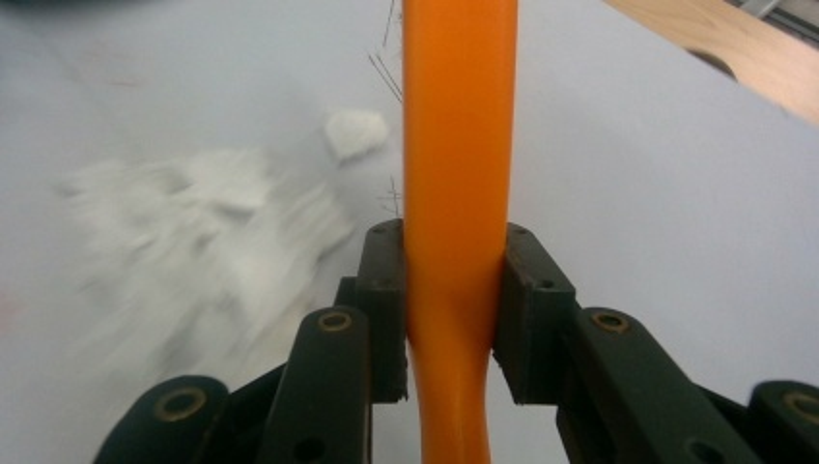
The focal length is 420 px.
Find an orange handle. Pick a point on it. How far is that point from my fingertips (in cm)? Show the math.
Where the fingertips would meet: pixel (441, 256), depth ≈ 11.2 cm
Orange handle: pixel (458, 31), depth ≈ 7.7 cm
Ahead = object depth - fingertip depth = 7.7 - 11.2 = -3.5 cm
Right of the fingertips ≈ 0.0 cm
Down from the fingertips ≈ -4.3 cm
Straight-line distance = sqrt(ahead^2 + right^2 + down^2) = sqrt((-3.5)^2 + 0.0^2 + (-4.3)^2) = 5.5 cm
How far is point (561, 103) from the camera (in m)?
0.252
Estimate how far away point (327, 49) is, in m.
0.268
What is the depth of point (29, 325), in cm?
19.3
